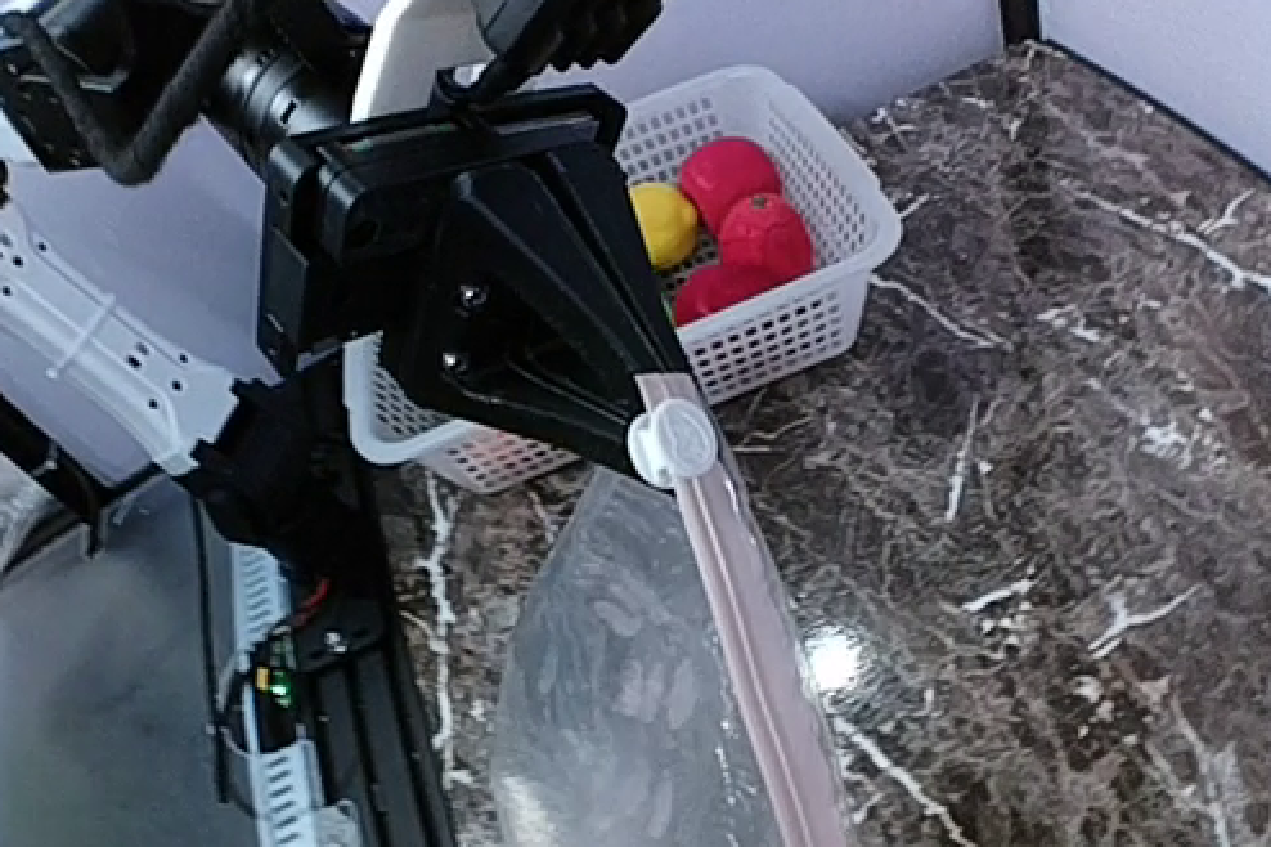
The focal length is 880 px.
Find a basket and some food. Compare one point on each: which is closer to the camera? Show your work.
Basket: at (796, 325), depth ≈ 49.2 cm
Food: at (670, 222), depth ≈ 60.8 cm
Comparison: 49.2 < 60.8
Answer: basket
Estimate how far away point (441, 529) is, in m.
0.594
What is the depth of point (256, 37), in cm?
22.0
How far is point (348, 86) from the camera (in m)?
0.210
